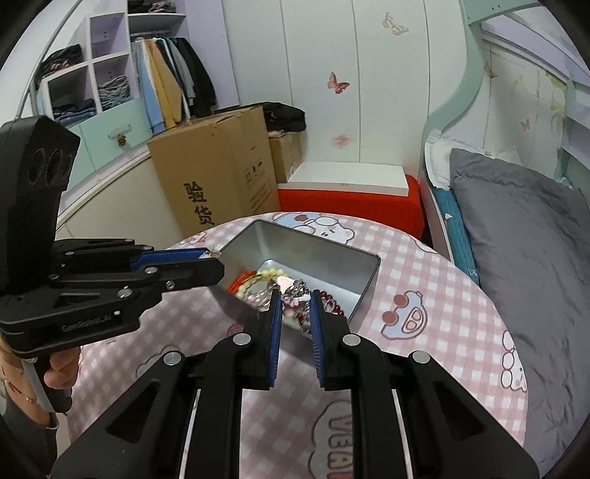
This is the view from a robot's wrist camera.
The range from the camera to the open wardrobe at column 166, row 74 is 776 mm.
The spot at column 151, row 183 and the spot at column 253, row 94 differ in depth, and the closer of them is the spot at column 151, row 183.
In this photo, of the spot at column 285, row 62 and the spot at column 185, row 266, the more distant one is the spot at column 285, row 62.
